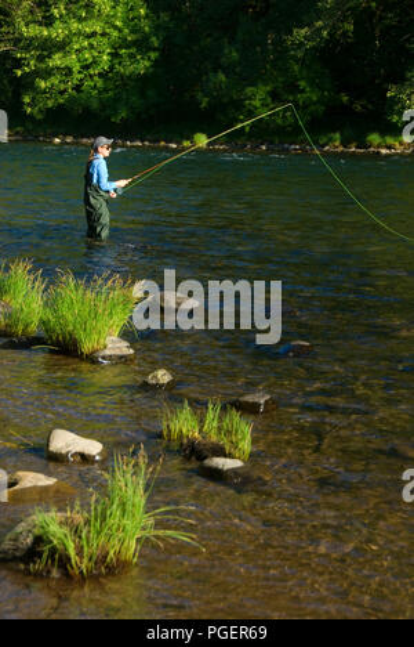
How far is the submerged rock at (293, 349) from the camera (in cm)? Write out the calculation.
Edge pixels: (279, 349), (311, 347)
Physical size: about 33.7 cm
Size in pixels = sqrt((311 - 279)^2 + (349 - 347)^2) = 32 px
Focal length: about 960 px
Distance from the camera = focal length * physical size / size in pixels = 960 * 33.7 / 32 = 1011.0 cm
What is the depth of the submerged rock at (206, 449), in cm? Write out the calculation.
Edge pixels: (181, 450), (226, 450)
Physical size: about 32.3 cm
Size in pixels = 226 - 181 = 45 px
Distance from the camera = focal length * physical size / size in pixels = 960 * 32.3 / 45 = 689.1 cm
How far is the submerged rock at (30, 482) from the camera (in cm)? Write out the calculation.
Edge pixels: (8, 485), (57, 479)
Physical size: about 32.3 cm
Size in pixels = sqrt((57 - 8)^2 + (485 - 479)^2) = 49 px
Distance from the camera = focal length * physical size / size in pixels = 960 * 32.3 / 49 = 632.8 cm
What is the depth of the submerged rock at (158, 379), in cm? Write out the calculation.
Edge pixels: (143, 380), (173, 380)
Physical size: about 27.4 cm
Size in pixels = 173 - 143 = 30 px
Distance from the camera = focal length * physical size / size in pixels = 960 * 27.4 / 30 = 876.8 cm
